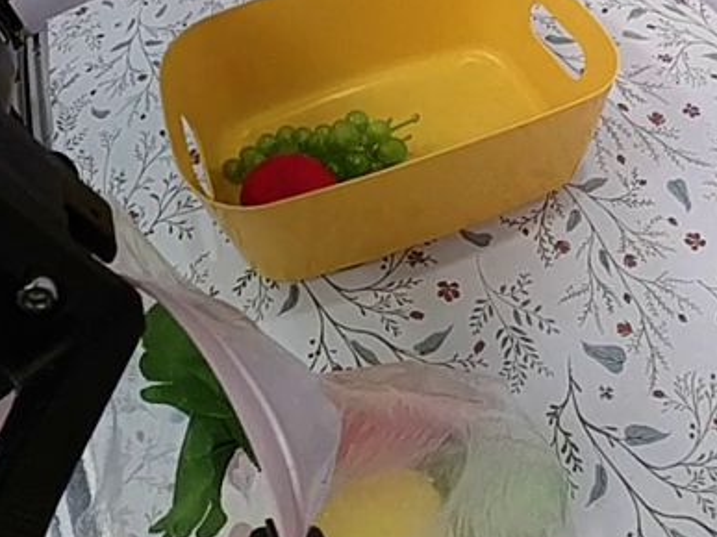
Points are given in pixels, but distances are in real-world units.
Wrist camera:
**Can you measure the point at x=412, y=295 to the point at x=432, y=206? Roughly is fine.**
Somewhere around 7 cm.

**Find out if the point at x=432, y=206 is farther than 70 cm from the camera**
nope

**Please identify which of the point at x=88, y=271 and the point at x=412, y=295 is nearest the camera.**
I'd say the point at x=88, y=271.

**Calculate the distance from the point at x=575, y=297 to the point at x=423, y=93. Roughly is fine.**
It's about 23 cm.

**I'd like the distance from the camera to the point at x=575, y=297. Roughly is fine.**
About 43 cm from the camera.

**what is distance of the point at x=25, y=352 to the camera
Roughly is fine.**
Somewhere near 9 cm.

